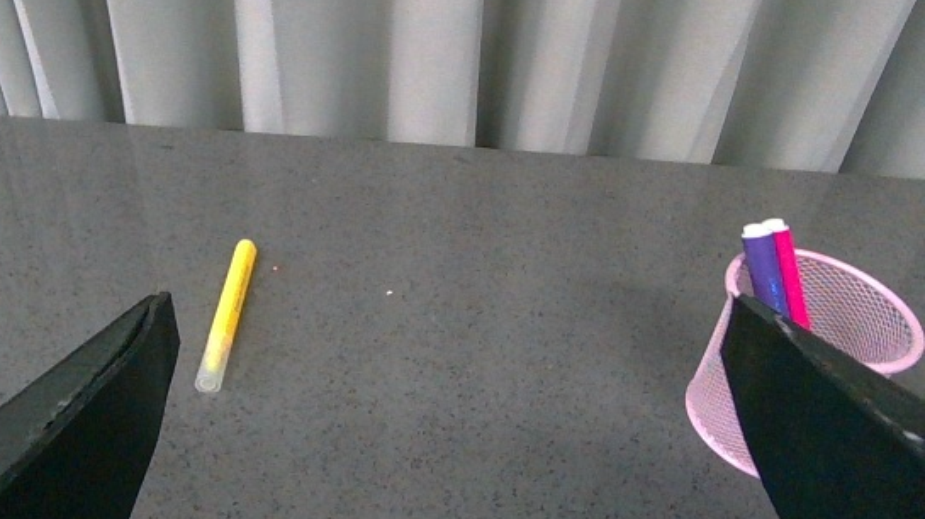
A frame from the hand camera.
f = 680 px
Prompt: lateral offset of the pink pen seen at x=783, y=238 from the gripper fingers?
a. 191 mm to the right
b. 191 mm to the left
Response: a. 191 mm to the right

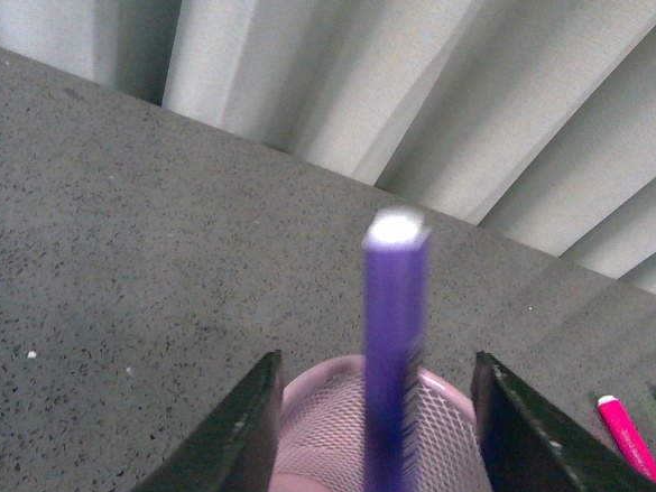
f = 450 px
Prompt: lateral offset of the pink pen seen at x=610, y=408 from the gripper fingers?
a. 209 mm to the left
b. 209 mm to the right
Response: b. 209 mm to the right

